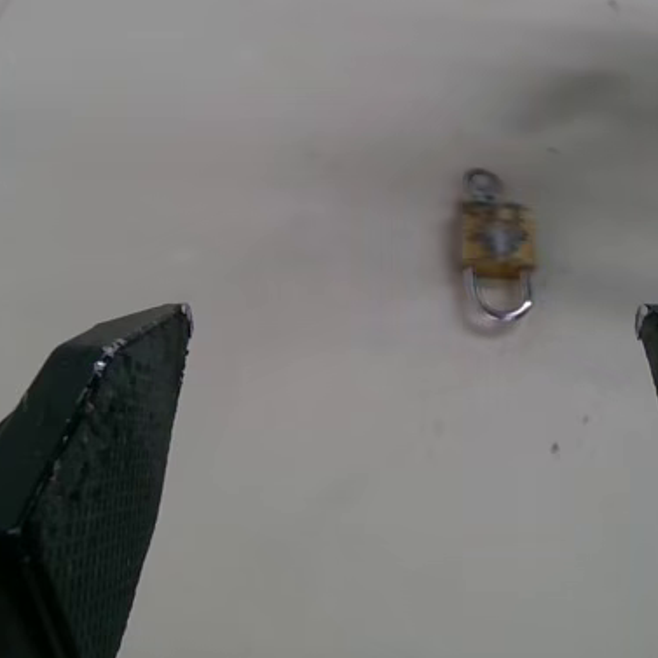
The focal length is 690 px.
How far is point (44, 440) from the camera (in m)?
0.063
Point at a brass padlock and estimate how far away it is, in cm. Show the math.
Position in the image: (496, 227)
Opposite edges: (460, 247), (534, 244)
Span in pixels = sqrt((534 - 460)^2 + (247 - 244)^2) = 74 px
True span: about 2.2 cm
Distance from the camera = focal length * true span / span in pixels = 690 * 2.2 / 74 = 20.5 cm
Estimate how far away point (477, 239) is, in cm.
20.5
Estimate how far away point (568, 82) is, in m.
0.244
